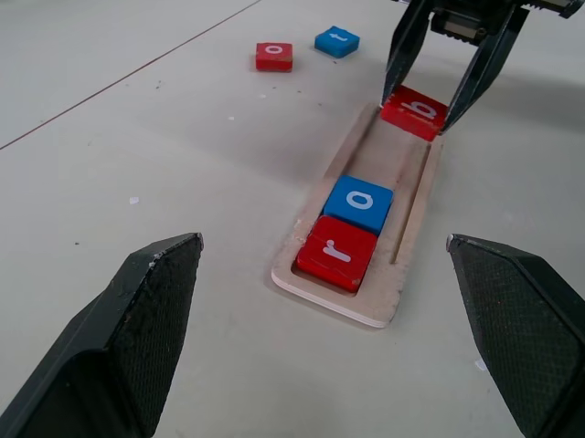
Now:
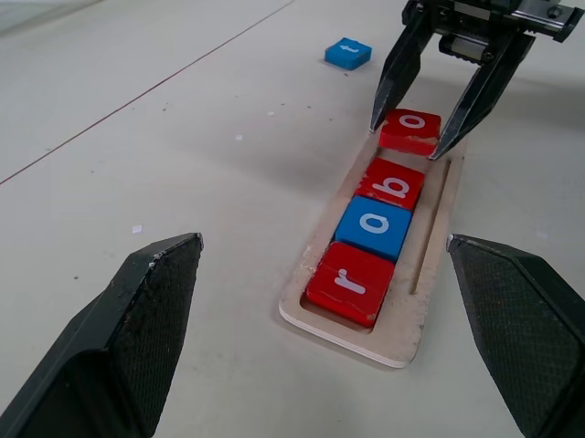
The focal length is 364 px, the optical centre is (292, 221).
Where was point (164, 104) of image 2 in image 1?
[157, 82]
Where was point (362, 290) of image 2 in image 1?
[348, 259]
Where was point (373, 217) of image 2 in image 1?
[358, 195]
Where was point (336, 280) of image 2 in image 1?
[325, 249]
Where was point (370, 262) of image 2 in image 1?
[356, 234]
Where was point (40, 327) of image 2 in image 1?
[43, 287]
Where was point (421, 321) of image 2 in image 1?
[400, 287]
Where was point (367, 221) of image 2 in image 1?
[353, 198]
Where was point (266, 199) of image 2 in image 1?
[258, 176]
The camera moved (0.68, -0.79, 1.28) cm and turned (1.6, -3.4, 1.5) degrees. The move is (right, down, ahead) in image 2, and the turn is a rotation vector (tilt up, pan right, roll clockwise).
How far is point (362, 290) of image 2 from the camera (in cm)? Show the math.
In image 1: (348, 259)
Lens distortion: small
Corrected for the turn = (348, 259) rotated by (-1.6, 3.4, -1.5) degrees = (372, 268)
Disparity in y = 268 - 290 = -22 px
Pixels from centre = 268 - 221 = 47 px
Depth = (focal length · move down - pixels from centre · move ahead) / disparity = (364 · (-0.79) - 47 · 1.28) / (-22) = (-287.56 - 60.16) / (-22) = -347.72 / (-22) = 15.8 cm
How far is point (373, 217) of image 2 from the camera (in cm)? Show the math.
In image 1: (358, 195)
Lens distortion: small
Corrected for the turn = (358, 195) rotated by (-1.6, 3.4, -1.5) degrees = (380, 203)
Disparity in y = 203 - 217 = -14 px
Pixels from centre = 203 - 221 = -18 px
Depth = (focal length · move down - pixels from centre · move ahead) / disparity = (364 · (-0.79) - (-18) · 1.28) / (-14) = (-287.56 - (-23.04)) / (-14) = -264.52 / (-14) = 18.9 cm
